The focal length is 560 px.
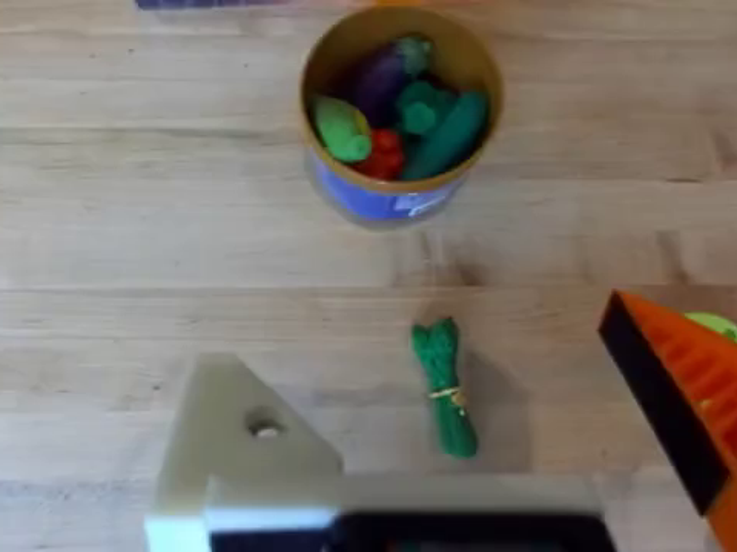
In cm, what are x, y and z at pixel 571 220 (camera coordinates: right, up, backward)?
(16.6, 4.6, -46.6)

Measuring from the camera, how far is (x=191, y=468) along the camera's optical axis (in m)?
0.10

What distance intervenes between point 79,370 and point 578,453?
1.228 ft

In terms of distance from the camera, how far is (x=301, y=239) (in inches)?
17.51

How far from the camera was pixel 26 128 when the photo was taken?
45.5 centimetres

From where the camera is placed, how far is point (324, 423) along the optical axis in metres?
0.41

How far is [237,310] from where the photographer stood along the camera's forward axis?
1.397 feet

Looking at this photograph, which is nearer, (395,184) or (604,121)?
(395,184)

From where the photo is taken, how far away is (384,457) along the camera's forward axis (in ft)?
1.33

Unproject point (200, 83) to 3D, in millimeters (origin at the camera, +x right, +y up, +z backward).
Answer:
(-145, 166, -477)

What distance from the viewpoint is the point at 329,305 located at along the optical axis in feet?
1.42

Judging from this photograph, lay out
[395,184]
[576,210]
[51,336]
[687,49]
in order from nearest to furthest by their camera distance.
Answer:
1. [395,184]
2. [51,336]
3. [576,210]
4. [687,49]

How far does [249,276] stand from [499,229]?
20.5cm

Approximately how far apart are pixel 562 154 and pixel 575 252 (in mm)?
87

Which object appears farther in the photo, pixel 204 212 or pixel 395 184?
pixel 204 212

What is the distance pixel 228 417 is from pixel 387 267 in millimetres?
339

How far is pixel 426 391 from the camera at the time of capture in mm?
421
